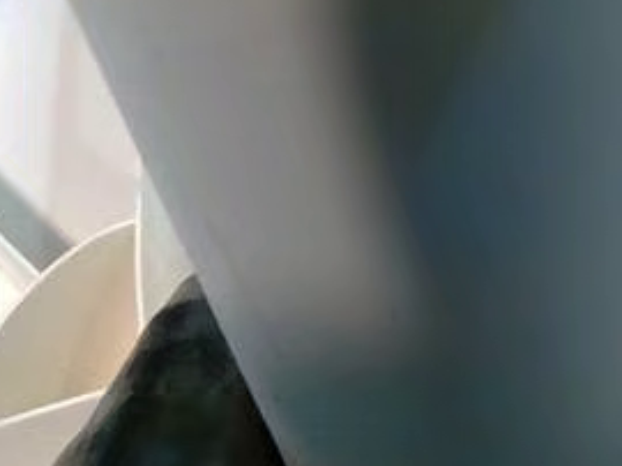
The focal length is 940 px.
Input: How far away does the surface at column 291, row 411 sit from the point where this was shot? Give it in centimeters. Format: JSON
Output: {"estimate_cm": 6.3}
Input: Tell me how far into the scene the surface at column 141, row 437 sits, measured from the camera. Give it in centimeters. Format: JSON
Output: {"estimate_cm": 6.6}
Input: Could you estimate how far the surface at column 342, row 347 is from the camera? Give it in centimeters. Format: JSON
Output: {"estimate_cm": 5.7}
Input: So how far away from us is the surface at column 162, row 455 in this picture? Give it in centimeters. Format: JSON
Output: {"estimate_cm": 6.4}
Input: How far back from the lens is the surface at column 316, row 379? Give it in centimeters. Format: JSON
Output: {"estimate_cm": 5.9}
